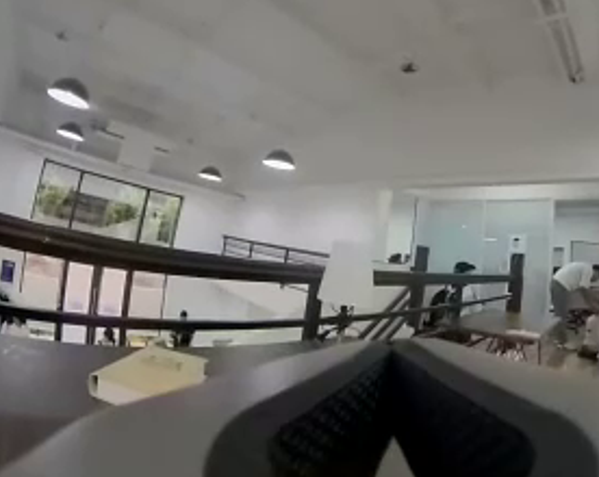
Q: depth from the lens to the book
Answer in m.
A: 0.61 m
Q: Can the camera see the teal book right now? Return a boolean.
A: false
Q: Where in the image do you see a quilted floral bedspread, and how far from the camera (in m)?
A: I don't see a quilted floral bedspread.
